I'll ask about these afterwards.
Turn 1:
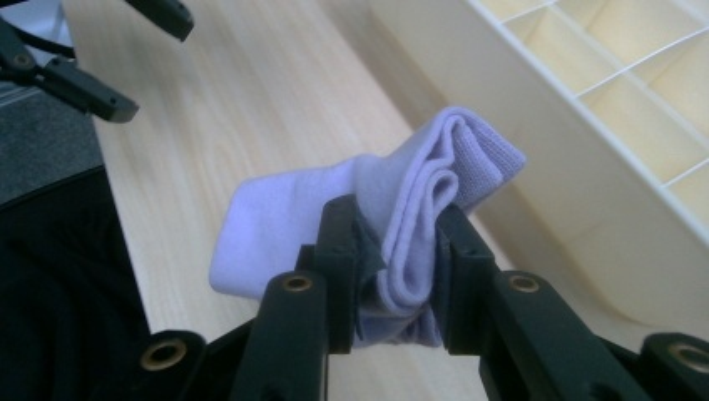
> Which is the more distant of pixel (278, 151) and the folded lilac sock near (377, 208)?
pixel (278, 151)
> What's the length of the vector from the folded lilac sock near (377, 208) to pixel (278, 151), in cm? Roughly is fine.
15
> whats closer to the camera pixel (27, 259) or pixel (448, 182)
pixel (448, 182)
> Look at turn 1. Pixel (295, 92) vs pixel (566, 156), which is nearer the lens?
pixel (566, 156)
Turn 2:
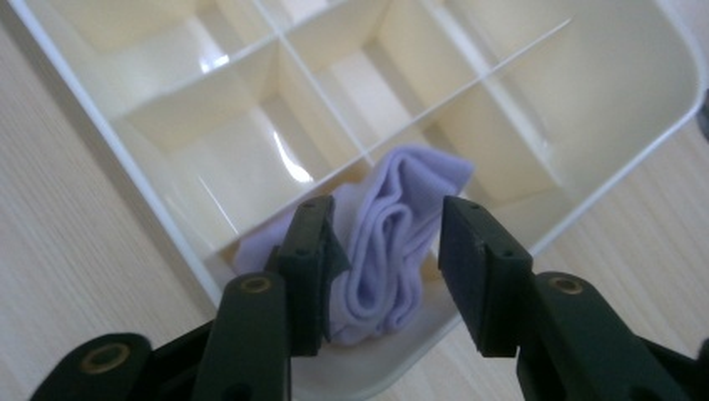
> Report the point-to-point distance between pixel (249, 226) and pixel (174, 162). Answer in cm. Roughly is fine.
5
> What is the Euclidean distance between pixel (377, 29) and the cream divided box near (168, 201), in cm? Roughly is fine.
13
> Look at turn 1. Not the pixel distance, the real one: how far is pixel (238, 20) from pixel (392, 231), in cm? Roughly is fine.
25
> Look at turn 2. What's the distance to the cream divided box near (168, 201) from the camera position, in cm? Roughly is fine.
17
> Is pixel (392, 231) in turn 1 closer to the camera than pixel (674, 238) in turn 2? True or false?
true
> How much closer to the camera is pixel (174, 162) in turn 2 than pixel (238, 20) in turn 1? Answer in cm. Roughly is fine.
10
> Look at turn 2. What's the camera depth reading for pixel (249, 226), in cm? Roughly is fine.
17
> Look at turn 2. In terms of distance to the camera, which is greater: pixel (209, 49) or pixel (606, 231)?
pixel (606, 231)
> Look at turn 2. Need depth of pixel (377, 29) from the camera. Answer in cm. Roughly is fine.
19
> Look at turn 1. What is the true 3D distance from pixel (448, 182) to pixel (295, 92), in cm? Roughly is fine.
18
